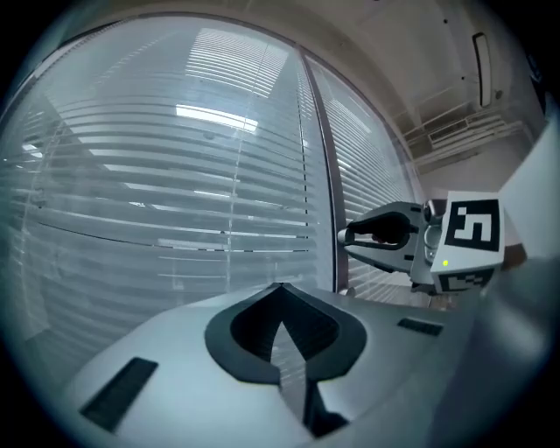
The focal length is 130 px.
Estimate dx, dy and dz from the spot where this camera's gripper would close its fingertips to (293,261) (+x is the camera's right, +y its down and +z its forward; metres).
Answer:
(0.009, 0.001, 0.075)

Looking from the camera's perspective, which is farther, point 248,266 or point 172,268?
point 248,266

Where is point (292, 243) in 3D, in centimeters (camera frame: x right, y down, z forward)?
(1.6, 2.9, 18.9)

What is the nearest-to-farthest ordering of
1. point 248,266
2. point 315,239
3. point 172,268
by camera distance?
point 172,268 → point 248,266 → point 315,239

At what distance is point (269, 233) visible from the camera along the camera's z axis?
6.86 inches

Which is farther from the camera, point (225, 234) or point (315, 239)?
point (315, 239)

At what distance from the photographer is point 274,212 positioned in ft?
0.599

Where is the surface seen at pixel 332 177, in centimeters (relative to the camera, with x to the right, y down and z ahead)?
(9.5, -8.6, 22.7)

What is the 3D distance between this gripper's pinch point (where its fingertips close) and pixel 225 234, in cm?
9.1

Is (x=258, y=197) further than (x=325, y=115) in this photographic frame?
No

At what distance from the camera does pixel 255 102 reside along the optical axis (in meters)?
0.198

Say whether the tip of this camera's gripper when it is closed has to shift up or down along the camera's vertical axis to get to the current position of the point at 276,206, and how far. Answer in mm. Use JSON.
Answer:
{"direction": "up", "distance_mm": 78}

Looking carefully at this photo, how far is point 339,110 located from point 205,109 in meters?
0.463

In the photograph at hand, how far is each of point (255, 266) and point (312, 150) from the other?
0.790 feet

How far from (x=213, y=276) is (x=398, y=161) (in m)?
1.138

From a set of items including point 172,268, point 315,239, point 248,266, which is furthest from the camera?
point 315,239

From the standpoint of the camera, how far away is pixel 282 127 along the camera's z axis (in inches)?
8.57

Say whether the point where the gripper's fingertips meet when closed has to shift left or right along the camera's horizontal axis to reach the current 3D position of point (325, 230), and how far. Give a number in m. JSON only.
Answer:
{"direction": "right", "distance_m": 0.066}

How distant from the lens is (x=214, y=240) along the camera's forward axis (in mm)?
138

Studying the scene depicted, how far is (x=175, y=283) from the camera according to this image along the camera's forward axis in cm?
10.9

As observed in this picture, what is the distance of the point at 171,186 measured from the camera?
0.121m

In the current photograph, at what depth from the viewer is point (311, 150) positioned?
24.2 cm

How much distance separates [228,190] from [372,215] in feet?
0.677

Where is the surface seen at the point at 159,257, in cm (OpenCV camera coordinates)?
(-12.5, 3.5, 10.5)

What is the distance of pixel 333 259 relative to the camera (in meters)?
0.205

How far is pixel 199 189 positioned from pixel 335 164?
23.9 cm

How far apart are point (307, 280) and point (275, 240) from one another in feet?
0.268
